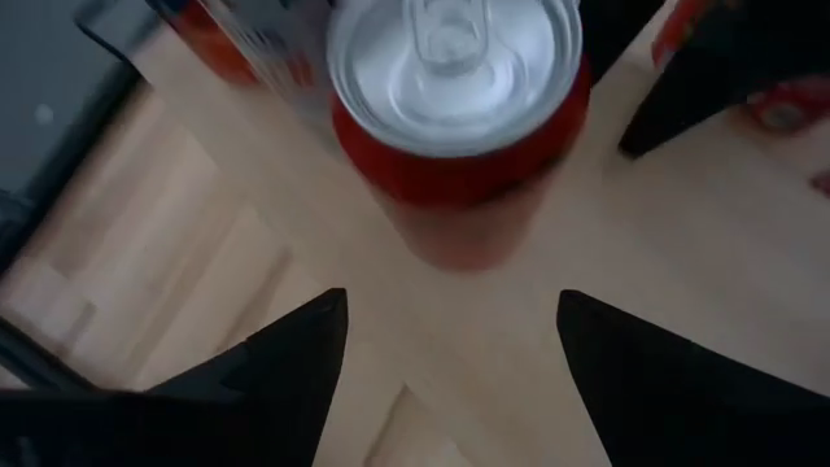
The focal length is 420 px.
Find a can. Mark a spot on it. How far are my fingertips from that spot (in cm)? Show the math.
Where the fingertips would meet: at (456, 310), depth ≈ 11.0 cm
Can: at (459, 71), depth ≈ 8.7 cm
Forward = object depth − fingertip depth = 8.7 − 11.0 = -2.3 cm
Right of the fingertips ≈ -0.1 cm
Down from the fingertips ≈ -5.3 cm
Total distance = √(forward² + right² + down²) = √((-2.3)² + (-0.1)² + (-5.3)²) = 5.8 cm
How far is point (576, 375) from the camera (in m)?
0.10
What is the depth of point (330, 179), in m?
0.22
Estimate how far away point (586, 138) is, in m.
0.21
